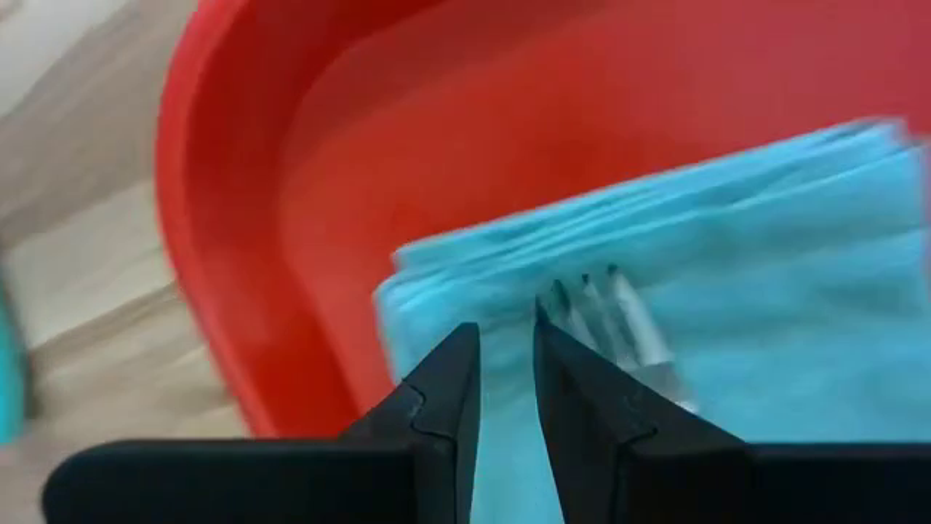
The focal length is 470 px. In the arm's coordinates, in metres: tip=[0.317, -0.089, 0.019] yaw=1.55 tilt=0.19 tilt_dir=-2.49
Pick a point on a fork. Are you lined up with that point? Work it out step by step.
Fork: pixel (611, 315)
Spot straight below the gripper: (513, 337)
Offset right in the image ~ 0.023 m
Offset up in the image ~ 0.006 m
Image right, in the arm's axes = (cos(yaw), sin(yaw)) = (cos(1.55), sin(1.55)) = (0.021, 1.000)
Image up, in the arm's axes = (-sin(yaw), cos(yaw)) = (-1.000, 0.021)
Move = offset right * image right + offset up * image up = 0.023 * (0.021, 1.000) + 0.006 * (-1.000, 0.021) = (-0.006, 0.023) m
Target = tip + move = (0.317, -0.089) + (-0.006, 0.023) = (0.311, -0.066) m
Distance to move = sqrt((-0.006)**2 + 0.023**2) = 0.024 m
Lined up (within 0.02 m)? 0.024 >= 0.02, so no
